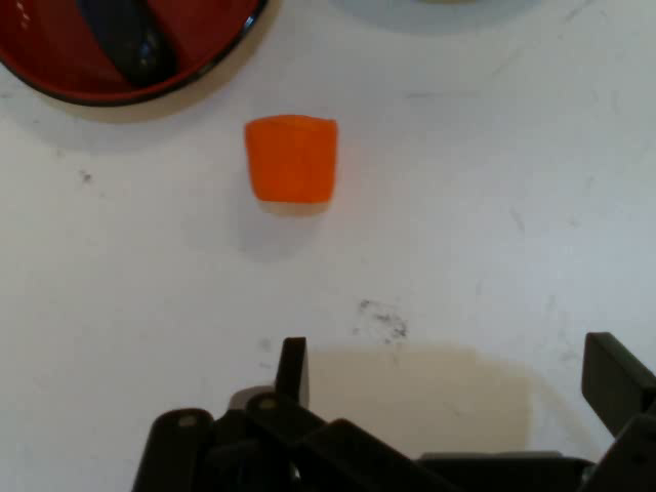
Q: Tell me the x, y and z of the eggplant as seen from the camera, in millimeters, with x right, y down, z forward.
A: (-125, -127, 400)
